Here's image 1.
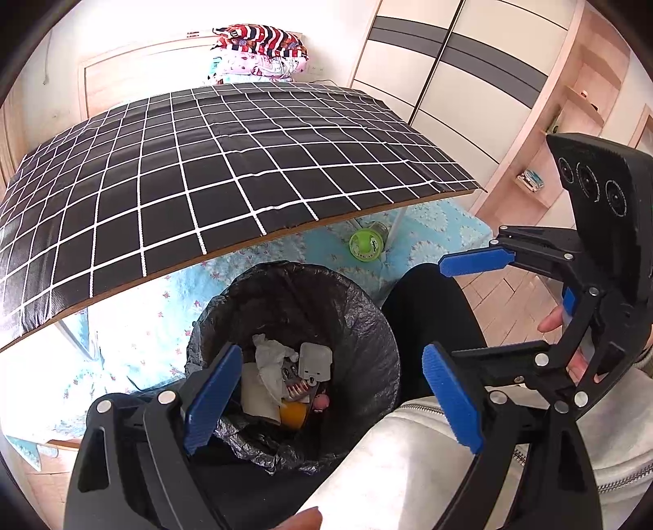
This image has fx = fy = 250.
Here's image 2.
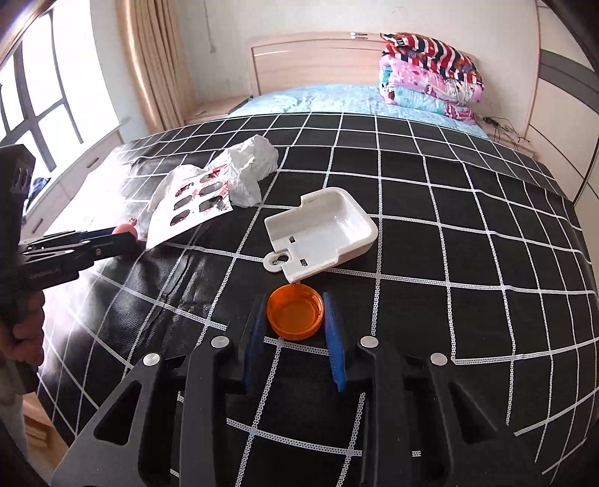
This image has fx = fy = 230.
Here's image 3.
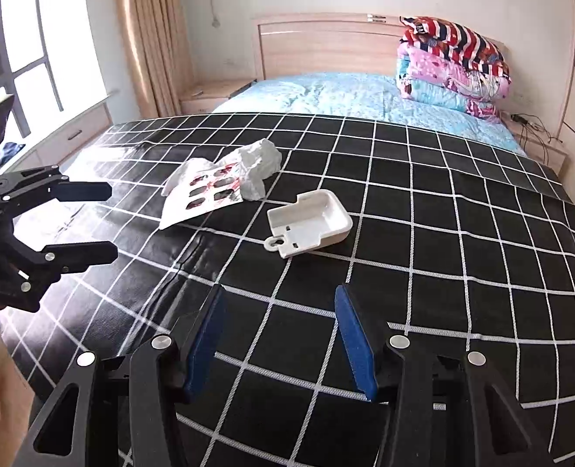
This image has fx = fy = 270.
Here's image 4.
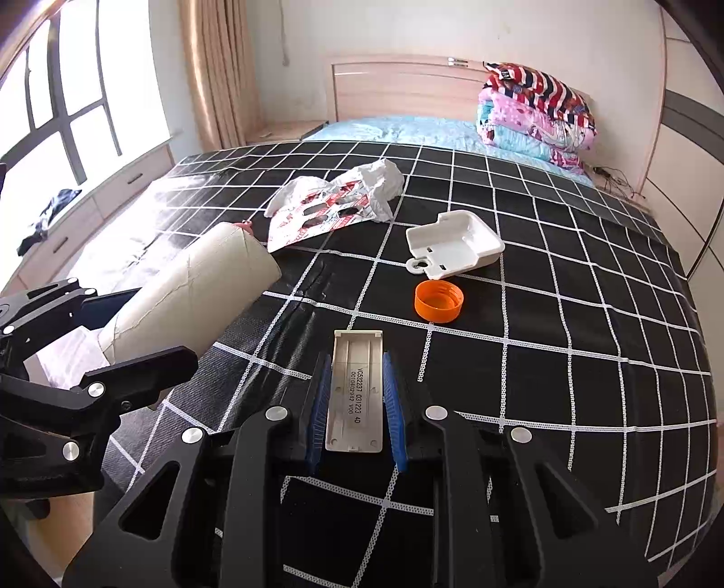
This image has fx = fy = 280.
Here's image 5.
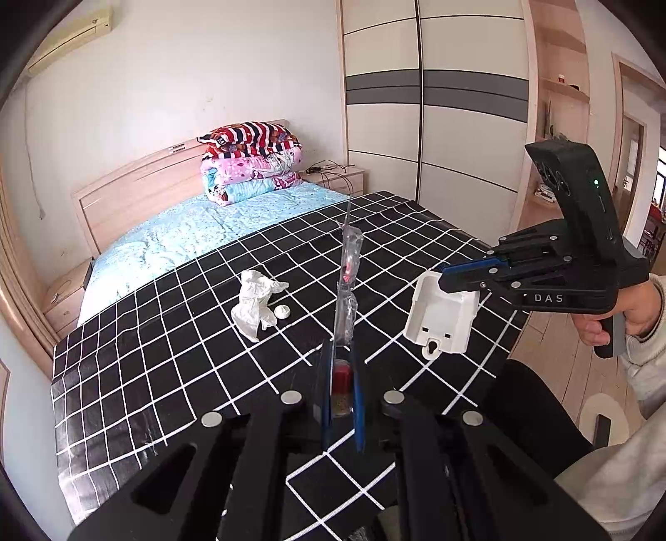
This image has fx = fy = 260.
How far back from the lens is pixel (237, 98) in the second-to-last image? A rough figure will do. Seen from the camera, pixel (237, 98) in the second-to-last image lies at a depth of 137 cm.
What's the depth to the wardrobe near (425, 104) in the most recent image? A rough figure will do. The distance between the camera and the wardrobe near (425, 104) in the most recent image comes out to 149 cm.
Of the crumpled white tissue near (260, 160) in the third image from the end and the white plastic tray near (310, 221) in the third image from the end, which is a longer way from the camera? Measured from the camera, the farther of the crumpled white tissue near (260, 160) in the third image from the end and the white plastic tray near (310, 221) in the third image from the end is the crumpled white tissue.
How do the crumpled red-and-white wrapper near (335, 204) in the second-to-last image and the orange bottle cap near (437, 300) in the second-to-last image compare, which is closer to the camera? Of the crumpled red-and-white wrapper near (335, 204) in the second-to-last image and the orange bottle cap near (437, 300) in the second-to-last image, the lower depth value goes to the orange bottle cap.
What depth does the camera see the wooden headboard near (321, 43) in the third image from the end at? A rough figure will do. The distance between the camera and the wooden headboard near (321, 43) in the third image from the end comes out to 149 cm.
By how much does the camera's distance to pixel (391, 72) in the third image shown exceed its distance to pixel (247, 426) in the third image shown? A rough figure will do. The extra depth of pixel (391, 72) in the third image shown over pixel (247, 426) in the third image shown is 135 cm.
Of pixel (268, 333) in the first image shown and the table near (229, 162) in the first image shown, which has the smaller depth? The nearer to the camera, of pixel (268, 333) in the first image shown and the table near (229, 162) in the first image shown, is the table near (229, 162) in the first image shown.
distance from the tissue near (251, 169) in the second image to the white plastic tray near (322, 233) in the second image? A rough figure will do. Between the tissue near (251, 169) in the second image and the white plastic tray near (322, 233) in the second image, the distance is 9 cm.
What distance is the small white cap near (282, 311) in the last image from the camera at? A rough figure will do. The scene depth at the small white cap near (282, 311) in the last image is 33 cm.
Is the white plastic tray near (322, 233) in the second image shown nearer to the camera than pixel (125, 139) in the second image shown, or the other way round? Between the white plastic tray near (322, 233) in the second image shown and pixel (125, 139) in the second image shown, the nearer to the camera turns out to be the white plastic tray near (322, 233) in the second image shown.
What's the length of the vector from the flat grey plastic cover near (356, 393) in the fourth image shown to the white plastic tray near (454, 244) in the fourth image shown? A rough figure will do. The estimated distance from the white plastic tray near (454, 244) in the fourth image shown to the flat grey plastic cover near (356, 393) in the fourth image shown is 14 cm.
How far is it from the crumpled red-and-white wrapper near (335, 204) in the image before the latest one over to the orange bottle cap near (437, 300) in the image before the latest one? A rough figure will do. Taking depth into account, the crumpled red-and-white wrapper near (335, 204) in the image before the latest one and the orange bottle cap near (437, 300) in the image before the latest one are 12 cm apart.
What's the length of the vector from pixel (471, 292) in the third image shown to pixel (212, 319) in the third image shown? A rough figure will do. Measured point to point, pixel (471, 292) in the third image shown and pixel (212, 319) in the third image shown are 19 cm apart.
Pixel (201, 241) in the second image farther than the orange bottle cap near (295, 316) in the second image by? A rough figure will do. Depth-wise, pixel (201, 241) in the second image exceeds the orange bottle cap near (295, 316) in the second image by 5 cm.
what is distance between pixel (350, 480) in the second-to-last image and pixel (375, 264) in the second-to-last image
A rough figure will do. The real-world distance between pixel (350, 480) in the second-to-last image and pixel (375, 264) in the second-to-last image is approximately 15 cm.
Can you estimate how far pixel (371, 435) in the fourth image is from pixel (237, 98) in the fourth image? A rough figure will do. Measured point to point, pixel (237, 98) in the fourth image and pixel (371, 435) in the fourth image are 204 cm apart.
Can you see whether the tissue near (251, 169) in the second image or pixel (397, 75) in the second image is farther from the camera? Comparing pixel (397, 75) in the second image and the tissue near (251, 169) in the second image, the more distant object is pixel (397, 75) in the second image.
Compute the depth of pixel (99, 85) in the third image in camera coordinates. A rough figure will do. The depth of pixel (99, 85) in the third image is 119 cm.
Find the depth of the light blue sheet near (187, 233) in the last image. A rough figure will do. The light blue sheet near (187, 233) in the last image lies at roughly 117 cm from the camera.
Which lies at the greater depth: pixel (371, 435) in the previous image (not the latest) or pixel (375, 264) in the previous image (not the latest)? Of pixel (371, 435) in the previous image (not the latest) and pixel (375, 264) in the previous image (not the latest), the more distant from the viewpoint is pixel (375, 264) in the previous image (not the latest).
